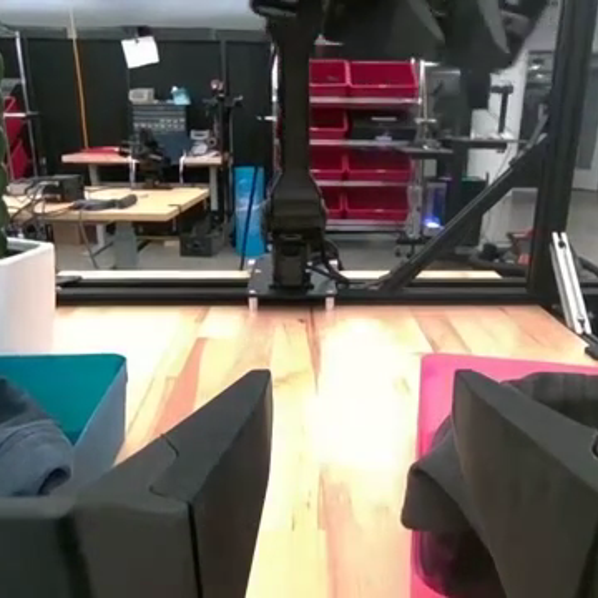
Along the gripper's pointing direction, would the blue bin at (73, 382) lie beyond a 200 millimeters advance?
yes

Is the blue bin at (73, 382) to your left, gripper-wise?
yes

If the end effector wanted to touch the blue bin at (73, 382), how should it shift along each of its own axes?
213 millimeters left, then 158 millimeters down, then 298 millimeters forward

